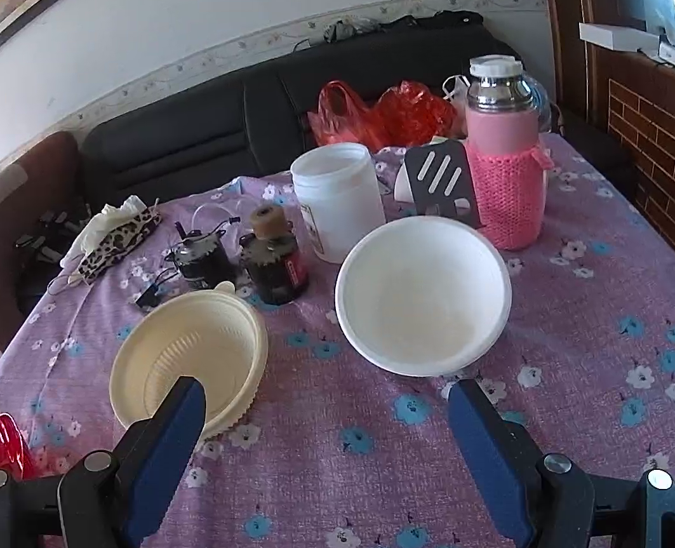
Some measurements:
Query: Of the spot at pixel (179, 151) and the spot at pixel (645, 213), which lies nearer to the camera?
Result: spot at pixel (645, 213)
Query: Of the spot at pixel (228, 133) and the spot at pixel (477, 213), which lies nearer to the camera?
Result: spot at pixel (477, 213)
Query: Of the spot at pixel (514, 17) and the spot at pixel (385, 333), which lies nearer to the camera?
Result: spot at pixel (385, 333)
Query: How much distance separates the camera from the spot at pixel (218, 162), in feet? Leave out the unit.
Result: 4.6
